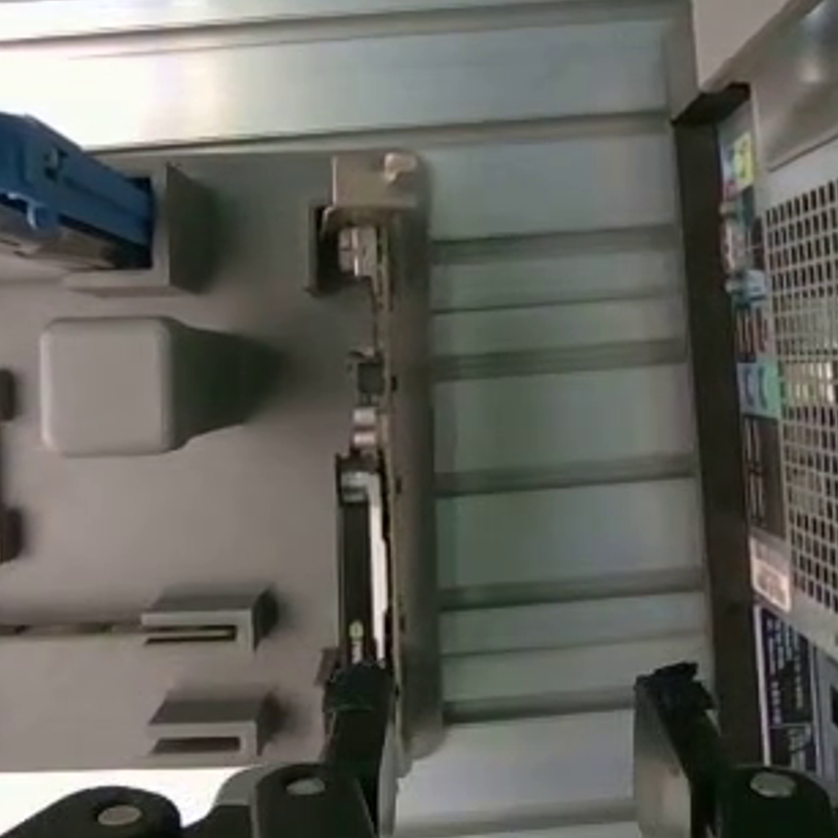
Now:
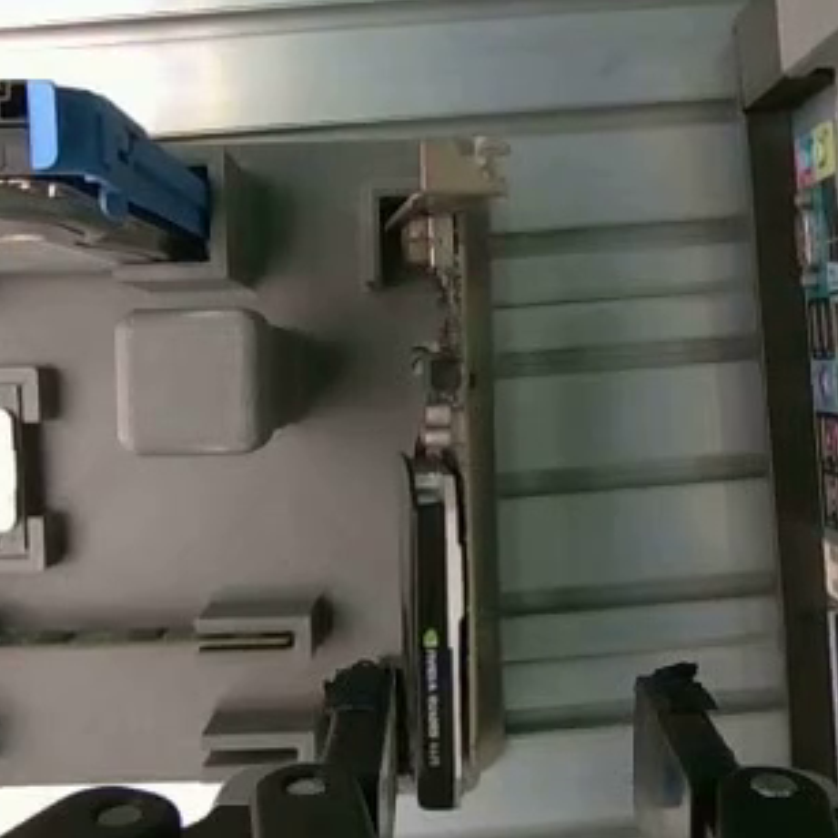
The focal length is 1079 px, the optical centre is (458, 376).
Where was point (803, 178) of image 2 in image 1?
[728, 188]
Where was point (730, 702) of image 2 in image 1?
hidden
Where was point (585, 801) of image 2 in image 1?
[521, 789]
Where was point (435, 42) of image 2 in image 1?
[377, 56]
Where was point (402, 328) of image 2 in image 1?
[342, 333]
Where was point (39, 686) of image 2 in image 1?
out of view
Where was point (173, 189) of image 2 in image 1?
[110, 202]
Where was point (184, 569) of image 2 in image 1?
[134, 564]
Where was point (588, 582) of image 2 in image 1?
[524, 578]
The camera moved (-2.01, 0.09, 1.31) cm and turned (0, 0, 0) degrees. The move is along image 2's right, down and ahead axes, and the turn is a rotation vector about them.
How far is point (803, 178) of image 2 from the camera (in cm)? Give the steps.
Same point in image 1: (728, 188)
Lens distortion: small
Corrected for the turn = (728, 188) rotated by (0, 0, 0) degrees = (728, 188)
Shift in x = 728 − 803 = -75 px
Pixels from centre = 728 − 458 = 270 px
Depth = (focal length × move right − pixels from centre × move ahead) ÷ shift = (1079 × (-2.01) − 270 × 1.31) ÷ (-75) = (-2168.79 − 353.7) ÷ (-75) = -2522.49 ÷ (-75) = 33.6 cm
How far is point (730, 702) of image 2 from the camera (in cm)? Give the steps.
Same point in image 1: hidden, so can't triangulate
Estimated depth ≈ 35.8 cm
